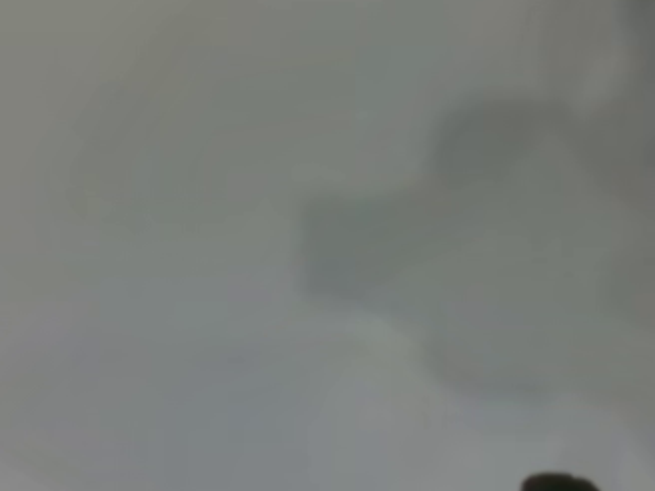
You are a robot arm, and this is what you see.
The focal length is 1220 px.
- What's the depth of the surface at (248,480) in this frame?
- 262 millimeters.
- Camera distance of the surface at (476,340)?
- 238 millimeters.
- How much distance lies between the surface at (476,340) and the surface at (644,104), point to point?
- 56 millimeters.
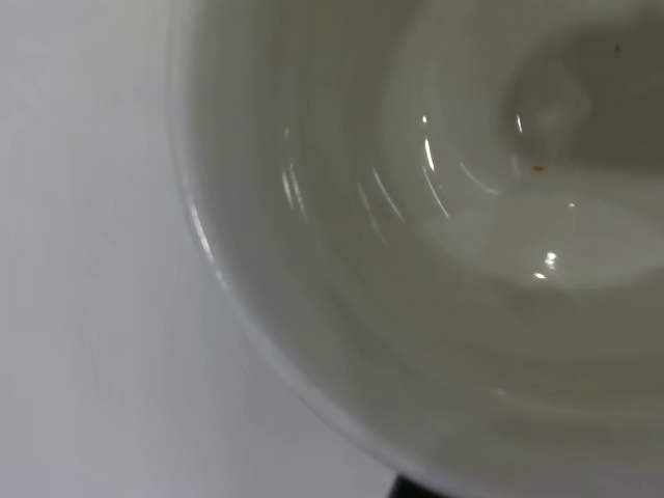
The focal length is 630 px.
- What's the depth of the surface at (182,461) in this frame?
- 225 millimeters.
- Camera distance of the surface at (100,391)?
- 234 millimeters.
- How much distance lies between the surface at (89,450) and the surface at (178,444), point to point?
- 45 millimeters.
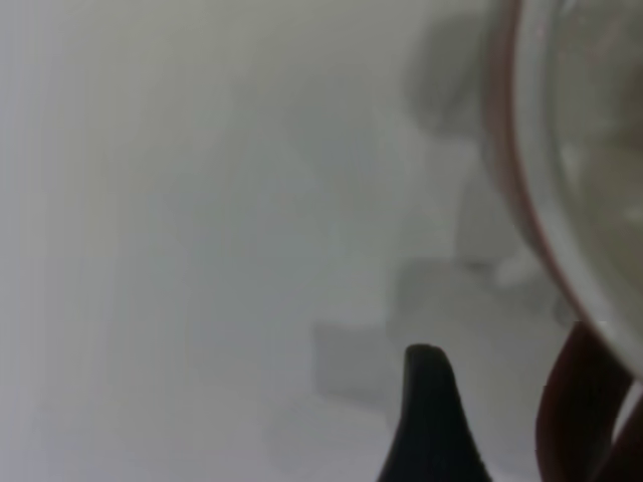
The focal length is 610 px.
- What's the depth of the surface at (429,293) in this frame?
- 169 millimeters.
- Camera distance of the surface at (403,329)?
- 174 millimeters.
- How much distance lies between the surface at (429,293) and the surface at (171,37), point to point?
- 106 millimeters.
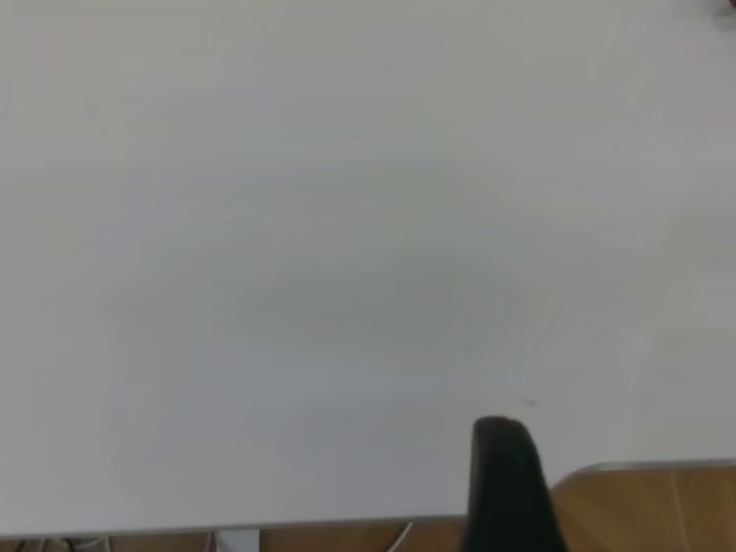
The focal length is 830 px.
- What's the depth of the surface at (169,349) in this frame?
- 489 millimeters.
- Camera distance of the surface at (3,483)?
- 460 millimeters.
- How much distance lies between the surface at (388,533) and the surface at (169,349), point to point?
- 808 millimeters.
